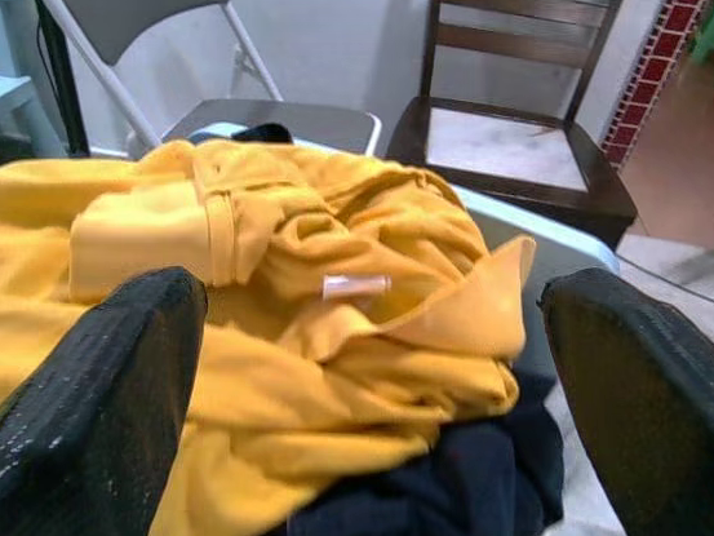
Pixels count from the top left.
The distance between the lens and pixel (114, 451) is 65 mm.
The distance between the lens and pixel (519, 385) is 282 mm.
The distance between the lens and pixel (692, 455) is 62 mm.
